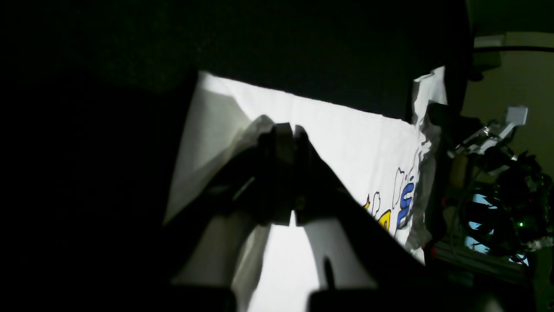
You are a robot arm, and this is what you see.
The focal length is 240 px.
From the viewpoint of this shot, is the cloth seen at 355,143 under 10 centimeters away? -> no
